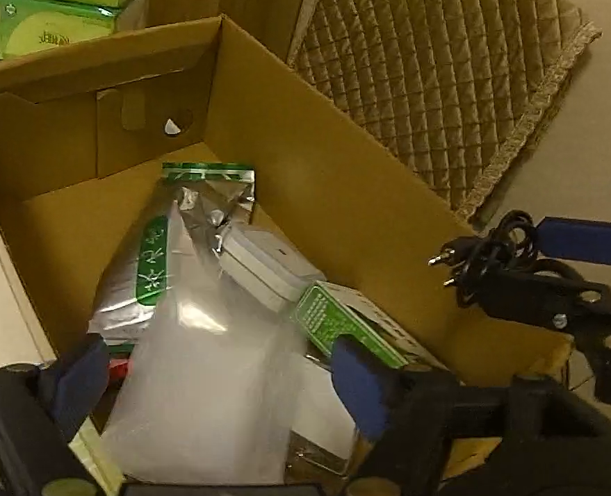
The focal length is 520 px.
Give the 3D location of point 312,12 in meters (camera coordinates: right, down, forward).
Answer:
(0.021, -0.390, 0.800)

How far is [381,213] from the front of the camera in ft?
1.064

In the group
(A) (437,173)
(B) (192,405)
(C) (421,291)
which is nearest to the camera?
(B) (192,405)

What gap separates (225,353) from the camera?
275 millimetres

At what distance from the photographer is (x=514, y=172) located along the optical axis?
0.751m

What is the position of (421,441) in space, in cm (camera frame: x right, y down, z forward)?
(1.9, 3.1, 7.8)

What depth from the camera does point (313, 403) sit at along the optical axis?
0.289m

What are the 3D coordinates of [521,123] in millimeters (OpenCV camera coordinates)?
(287, -156, 623)

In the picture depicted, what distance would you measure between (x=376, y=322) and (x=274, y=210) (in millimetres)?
143

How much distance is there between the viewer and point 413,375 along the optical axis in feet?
0.348

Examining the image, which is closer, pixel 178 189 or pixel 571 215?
pixel 178 189

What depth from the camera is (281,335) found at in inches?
12.00

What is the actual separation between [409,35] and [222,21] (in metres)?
0.425

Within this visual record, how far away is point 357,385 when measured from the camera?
0.405ft

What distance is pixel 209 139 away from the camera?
17.80 inches

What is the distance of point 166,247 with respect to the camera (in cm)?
30.7

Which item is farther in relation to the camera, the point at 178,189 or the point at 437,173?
the point at 437,173

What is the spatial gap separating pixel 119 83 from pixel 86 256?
0.423 ft

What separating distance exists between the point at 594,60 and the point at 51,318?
0.692m

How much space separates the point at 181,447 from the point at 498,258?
0.170m

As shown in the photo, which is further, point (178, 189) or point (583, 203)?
point (583, 203)

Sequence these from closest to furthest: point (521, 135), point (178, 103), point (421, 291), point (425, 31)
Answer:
point (421, 291) → point (178, 103) → point (521, 135) → point (425, 31)

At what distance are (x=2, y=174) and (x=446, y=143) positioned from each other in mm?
583
